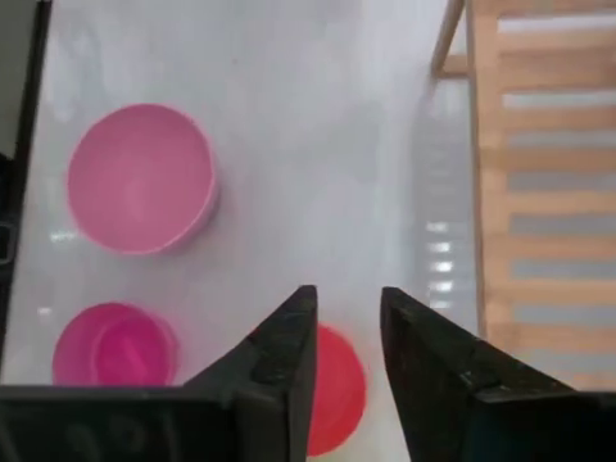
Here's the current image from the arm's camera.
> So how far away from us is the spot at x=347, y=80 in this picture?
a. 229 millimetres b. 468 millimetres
b
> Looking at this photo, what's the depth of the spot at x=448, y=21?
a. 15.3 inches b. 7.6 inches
a
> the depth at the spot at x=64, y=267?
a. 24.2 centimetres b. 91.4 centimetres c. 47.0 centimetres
c
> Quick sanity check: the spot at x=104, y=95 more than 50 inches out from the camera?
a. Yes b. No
b
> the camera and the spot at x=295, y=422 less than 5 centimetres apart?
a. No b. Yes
a
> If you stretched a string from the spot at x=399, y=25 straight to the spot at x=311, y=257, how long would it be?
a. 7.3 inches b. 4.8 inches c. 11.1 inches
c
